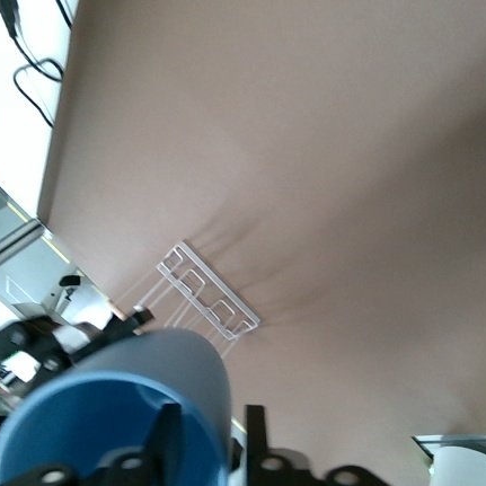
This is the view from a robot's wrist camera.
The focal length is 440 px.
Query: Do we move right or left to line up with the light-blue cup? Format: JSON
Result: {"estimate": "left"}
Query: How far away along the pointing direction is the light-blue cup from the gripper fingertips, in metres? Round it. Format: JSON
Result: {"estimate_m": 0.05}
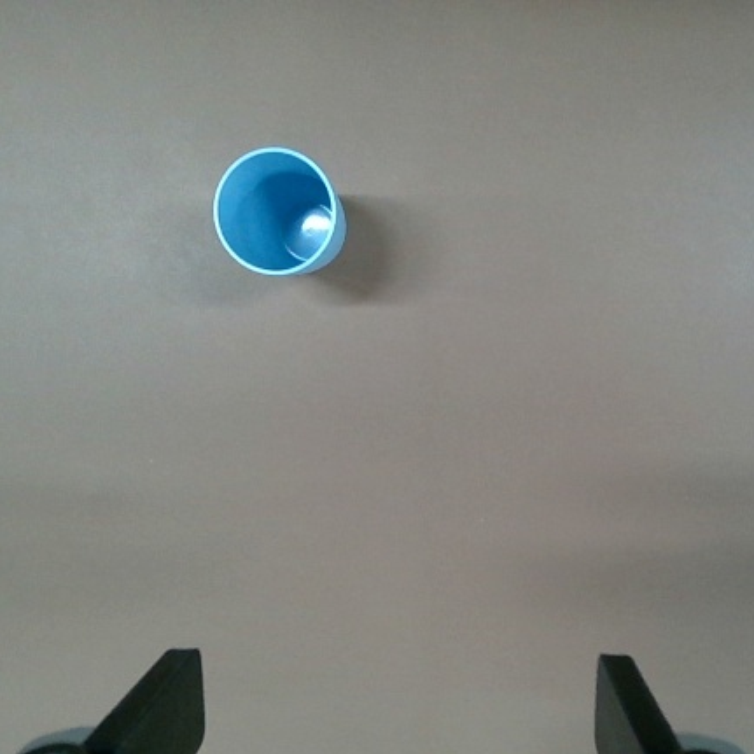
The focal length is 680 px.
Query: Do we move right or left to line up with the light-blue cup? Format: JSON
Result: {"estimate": "left"}
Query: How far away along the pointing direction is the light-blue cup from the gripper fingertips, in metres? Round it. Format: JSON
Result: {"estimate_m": 0.37}
